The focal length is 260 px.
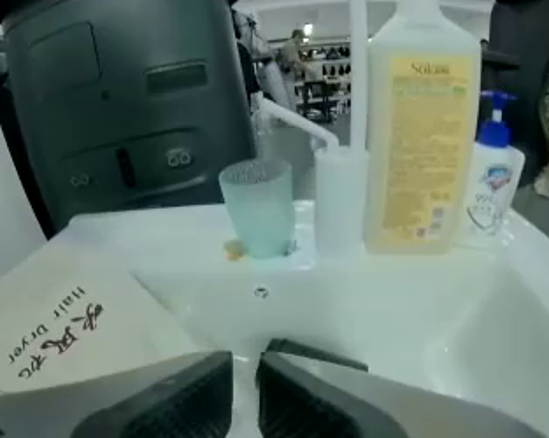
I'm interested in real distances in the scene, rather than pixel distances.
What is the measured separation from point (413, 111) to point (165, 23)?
1.564ft

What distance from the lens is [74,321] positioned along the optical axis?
21.2 cm

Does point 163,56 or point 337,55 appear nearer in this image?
point 163,56

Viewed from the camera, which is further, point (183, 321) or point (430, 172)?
point (183, 321)

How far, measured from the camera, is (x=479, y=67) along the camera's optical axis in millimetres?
175

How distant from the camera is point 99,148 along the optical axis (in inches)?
18.69

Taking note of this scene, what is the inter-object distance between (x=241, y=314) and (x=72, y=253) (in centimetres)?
26.5

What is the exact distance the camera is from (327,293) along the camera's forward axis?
0.969 feet

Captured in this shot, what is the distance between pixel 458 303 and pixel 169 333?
0.329 meters

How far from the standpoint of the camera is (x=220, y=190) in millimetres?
578

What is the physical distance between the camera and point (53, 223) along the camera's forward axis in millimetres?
535

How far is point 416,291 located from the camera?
284mm

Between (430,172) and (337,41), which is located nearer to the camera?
(430,172)

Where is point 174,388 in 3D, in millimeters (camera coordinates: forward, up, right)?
(71, -53, -31)

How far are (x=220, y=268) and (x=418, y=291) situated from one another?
0.234 m

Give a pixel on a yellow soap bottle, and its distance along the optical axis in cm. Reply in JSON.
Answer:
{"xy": [421, 137], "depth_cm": 21.4}

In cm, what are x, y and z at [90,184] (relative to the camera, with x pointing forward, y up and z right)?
(50.2, 7.7, -40.3)

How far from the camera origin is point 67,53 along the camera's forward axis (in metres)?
0.382
